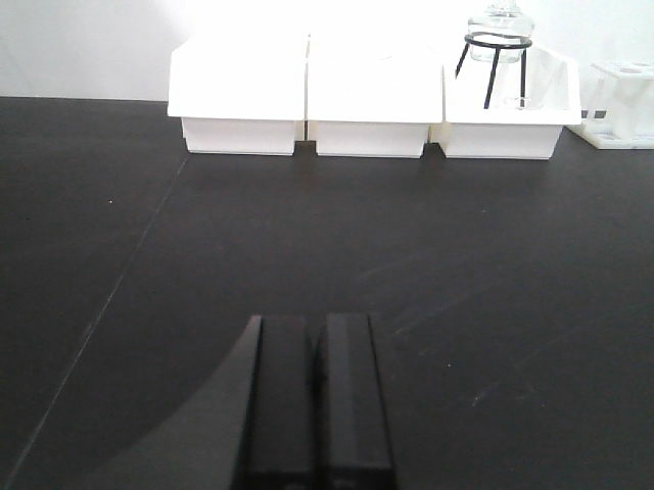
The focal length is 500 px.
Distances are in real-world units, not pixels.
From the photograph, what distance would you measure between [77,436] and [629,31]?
85.6 cm

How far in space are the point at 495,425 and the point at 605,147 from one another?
51.0 cm

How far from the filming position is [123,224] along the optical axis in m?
0.46

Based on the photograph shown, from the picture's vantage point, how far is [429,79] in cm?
58.5

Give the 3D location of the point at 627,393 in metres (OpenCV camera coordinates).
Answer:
(0.188, 0.104, 0.305)

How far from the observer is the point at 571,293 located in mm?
391

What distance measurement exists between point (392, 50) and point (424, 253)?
0.35 meters

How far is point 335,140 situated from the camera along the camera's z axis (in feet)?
1.98

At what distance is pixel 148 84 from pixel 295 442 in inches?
30.90

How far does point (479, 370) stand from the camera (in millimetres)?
319

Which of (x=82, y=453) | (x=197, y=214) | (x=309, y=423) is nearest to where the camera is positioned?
(x=309, y=423)

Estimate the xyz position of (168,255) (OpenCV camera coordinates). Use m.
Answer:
(-0.123, 0.028, 0.420)

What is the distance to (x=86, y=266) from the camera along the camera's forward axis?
403 millimetres

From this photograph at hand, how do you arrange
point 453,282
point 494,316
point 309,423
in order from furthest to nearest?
point 453,282
point 494,316
point 309,423

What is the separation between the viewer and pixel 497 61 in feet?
1.96

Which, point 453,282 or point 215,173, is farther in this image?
point 215,173

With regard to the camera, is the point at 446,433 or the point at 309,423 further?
the point at 446,433

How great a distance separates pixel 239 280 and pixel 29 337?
14.6 cm

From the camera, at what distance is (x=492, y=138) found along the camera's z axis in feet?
1.98

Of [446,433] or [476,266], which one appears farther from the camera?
[476,266]

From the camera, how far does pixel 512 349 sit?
336 millimetres

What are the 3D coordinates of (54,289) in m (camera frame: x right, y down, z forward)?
(-0.194, 0.050, 0.377)

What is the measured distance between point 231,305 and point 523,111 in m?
0.41
